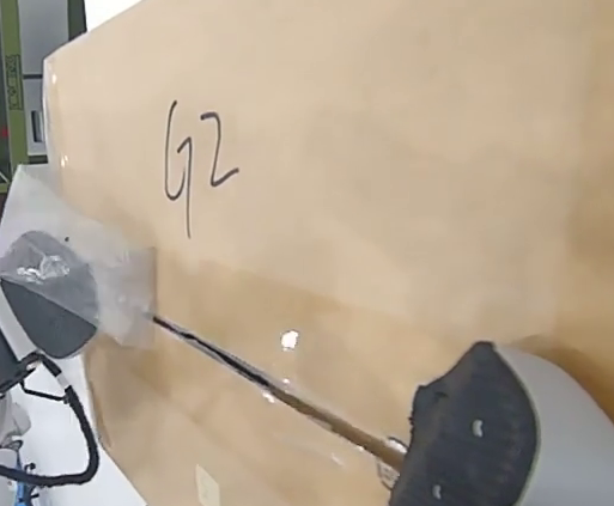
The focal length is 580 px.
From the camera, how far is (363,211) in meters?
0.130

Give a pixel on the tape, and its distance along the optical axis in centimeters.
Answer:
(120, 280), 22.9 centimeters

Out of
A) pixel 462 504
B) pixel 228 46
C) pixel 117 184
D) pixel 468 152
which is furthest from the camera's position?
pixel 117 184

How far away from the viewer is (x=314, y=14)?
13.2 cm

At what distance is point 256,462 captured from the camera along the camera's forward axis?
18.6cm

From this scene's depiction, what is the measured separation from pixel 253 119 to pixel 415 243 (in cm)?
6.1

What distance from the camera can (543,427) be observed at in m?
0.083

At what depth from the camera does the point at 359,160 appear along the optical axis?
0.129 metres

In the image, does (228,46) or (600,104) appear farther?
(228,46)

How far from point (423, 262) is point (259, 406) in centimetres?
8.3

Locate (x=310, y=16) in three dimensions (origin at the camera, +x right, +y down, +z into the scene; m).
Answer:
(0.000, -0.051, 0.134)

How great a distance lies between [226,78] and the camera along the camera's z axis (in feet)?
0.535

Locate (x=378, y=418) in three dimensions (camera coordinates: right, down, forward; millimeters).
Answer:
(16, 39, 139)

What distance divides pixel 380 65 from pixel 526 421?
71 mm

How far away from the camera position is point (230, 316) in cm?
18.3

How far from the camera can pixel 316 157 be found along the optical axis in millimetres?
139

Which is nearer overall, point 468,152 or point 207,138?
point 468,152

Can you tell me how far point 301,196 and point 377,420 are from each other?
0.186 feet
